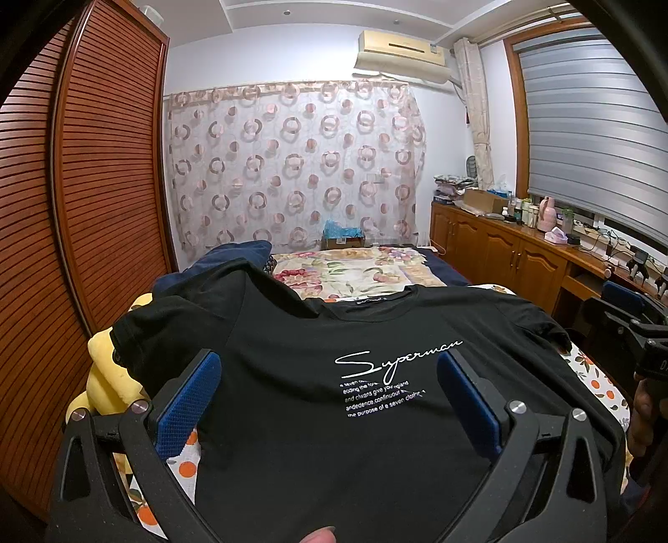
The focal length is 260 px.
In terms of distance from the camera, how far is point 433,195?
2259 mm

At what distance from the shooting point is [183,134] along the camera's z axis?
1708 mm

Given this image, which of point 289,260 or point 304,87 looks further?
point 304,87

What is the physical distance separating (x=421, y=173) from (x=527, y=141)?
108.5 cm

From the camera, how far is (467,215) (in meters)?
1.81

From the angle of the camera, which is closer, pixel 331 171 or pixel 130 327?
pixel 130 327

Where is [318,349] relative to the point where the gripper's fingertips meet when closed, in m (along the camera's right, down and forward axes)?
(-0.013, 0.055, 0.207)

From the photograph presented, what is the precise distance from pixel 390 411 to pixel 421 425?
1.51 inches

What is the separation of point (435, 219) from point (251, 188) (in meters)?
1.71

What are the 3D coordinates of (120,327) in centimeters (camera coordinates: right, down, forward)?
(-22.5, 4.9, 21.2)

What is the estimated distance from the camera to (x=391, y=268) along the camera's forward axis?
53.32 inches

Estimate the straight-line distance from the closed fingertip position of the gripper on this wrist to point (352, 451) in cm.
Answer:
15.1

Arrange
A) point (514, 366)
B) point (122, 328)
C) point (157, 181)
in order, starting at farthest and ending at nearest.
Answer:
point (157, 181)
point (514, 366)
point (122, 328)

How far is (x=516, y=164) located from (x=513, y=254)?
877mm

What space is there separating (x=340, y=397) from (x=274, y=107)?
222.0 cm

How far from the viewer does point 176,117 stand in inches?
64.12

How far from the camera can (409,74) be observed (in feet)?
5.58

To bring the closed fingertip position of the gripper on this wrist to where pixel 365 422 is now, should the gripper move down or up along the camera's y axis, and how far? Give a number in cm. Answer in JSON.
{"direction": "down", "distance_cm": 11.1}

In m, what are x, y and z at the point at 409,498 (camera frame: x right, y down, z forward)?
(0.070, 0.186, 0.156)

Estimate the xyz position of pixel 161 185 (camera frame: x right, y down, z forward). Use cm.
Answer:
(-83.8, -48.8, 104.6)

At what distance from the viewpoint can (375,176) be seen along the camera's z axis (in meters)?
2.12

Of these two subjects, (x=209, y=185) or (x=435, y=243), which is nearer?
(x=209, y=185)

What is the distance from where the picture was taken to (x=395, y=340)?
0.37m

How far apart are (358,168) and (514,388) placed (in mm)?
2146

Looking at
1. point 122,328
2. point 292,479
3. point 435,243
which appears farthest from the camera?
point 435,243

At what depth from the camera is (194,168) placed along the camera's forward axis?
1846 millimetres

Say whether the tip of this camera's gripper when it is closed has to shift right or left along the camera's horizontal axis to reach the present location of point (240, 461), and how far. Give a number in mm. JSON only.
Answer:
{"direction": "left", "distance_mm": 83}
